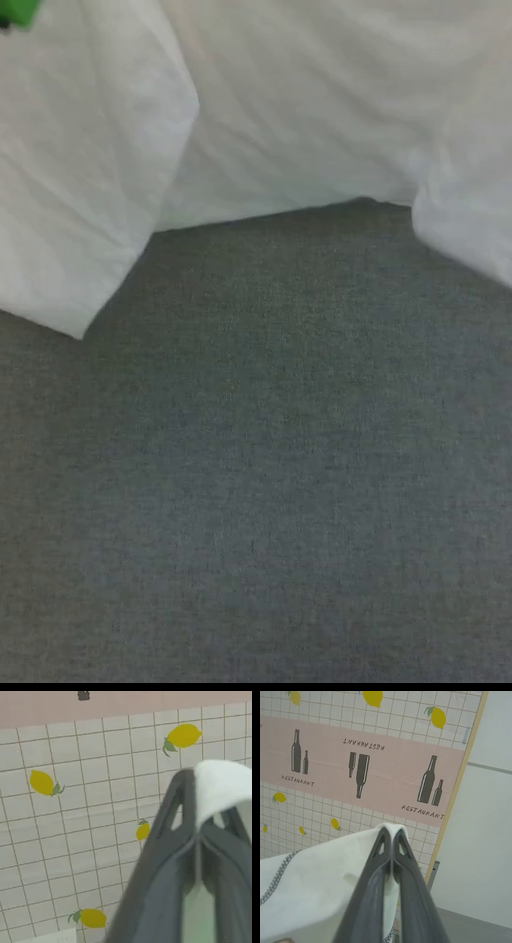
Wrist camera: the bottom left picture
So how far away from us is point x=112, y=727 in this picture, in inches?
~28.3 inches.
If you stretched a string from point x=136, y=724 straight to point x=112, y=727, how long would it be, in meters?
~0.047 meters.
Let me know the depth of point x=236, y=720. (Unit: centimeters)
~75.4 centimeters.
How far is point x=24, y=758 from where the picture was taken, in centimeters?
~72.1 centimeters.
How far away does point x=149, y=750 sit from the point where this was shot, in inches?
~29.6 inches.
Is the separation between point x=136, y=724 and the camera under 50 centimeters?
No.
